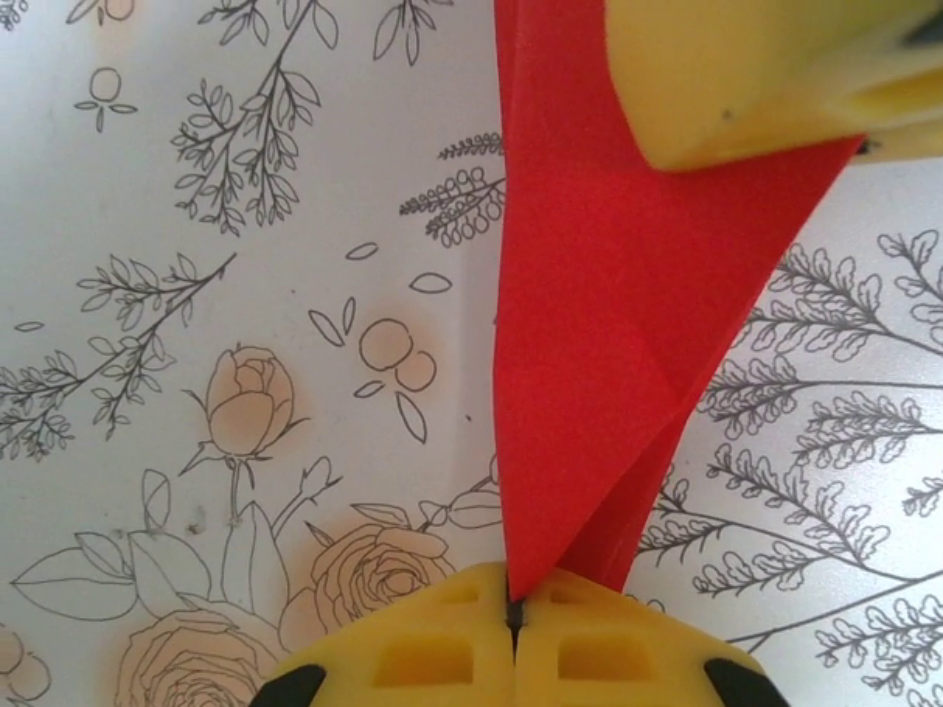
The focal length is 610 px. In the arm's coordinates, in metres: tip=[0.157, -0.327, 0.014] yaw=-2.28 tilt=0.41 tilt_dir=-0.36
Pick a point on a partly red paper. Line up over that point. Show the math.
Partly red paper: pixel (637, 268)
Where the gripper would land: (516, 589)
Error right in the image ≈ 0.017 m
Error up in the image ≈ 0.048 m
Image right, in the arm's axes = (cos(yaw), sin(yaw)) = (cos(-2.28), sin(-2.28)) = (-0.651, -0.759)
Image up, in the arm's axes = (-sin(yaw), cos(yaw)) = (0.759, -0.651)
Move = error right · image right + error up · image up = 0.017 · (-0.651, -0.759) + 0.048 · (0.759, -0.651) = (0.025, -0.044) m
Target = tip + move = (0.157, -0.327) + (0.025, -0.044) = (0.182, -0.371) m
Length of the move = √(0.025² + (-0.044)²) = 0.051 m
Lined up before the move (within 0.02 m)? 0.051 ≥ 0.02, so no
